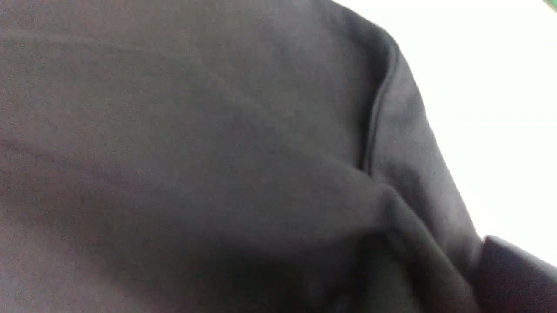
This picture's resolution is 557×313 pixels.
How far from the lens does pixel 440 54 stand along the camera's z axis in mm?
149

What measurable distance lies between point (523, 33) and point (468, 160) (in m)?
0.057

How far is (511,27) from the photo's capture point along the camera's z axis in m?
0.152

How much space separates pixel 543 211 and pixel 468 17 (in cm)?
7.7

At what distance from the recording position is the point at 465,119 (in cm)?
14.3

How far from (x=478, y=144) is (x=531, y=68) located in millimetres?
38

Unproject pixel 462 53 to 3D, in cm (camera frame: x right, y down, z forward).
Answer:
(6.6, -4.2, 14.9)

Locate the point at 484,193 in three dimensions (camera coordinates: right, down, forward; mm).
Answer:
(68, 10, 136)

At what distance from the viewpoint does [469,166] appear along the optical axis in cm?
13.8

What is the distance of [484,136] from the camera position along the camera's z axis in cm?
14.1

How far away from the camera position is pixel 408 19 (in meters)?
0.152

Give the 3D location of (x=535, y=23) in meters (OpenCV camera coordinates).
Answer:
(0.096, -0.054, 0.152)

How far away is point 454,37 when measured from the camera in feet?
0.494

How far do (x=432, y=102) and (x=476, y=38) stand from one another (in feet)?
0.105

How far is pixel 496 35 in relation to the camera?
0.151 metres

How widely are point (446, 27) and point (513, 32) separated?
1.02 inches

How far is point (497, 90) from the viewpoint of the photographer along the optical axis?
146 mm
